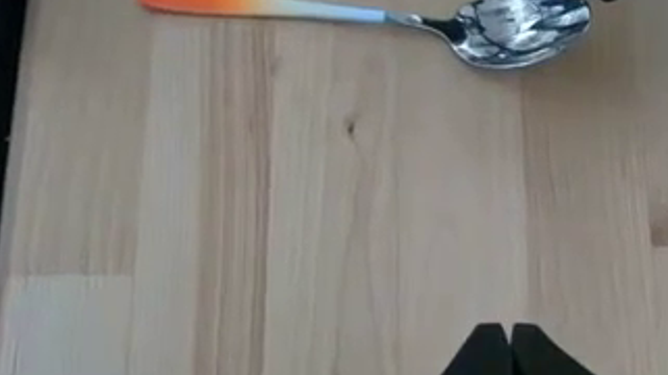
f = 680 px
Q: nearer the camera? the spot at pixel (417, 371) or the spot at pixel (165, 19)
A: the spot at pixel (417, 371)
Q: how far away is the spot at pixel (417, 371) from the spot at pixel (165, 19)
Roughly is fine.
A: around 0.16 meters
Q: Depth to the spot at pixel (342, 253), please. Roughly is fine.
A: around 0.25 meters
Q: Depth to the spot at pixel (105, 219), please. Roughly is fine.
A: around 0.26 meters
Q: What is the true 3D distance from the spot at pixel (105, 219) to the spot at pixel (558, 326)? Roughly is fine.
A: around 0.17 meters
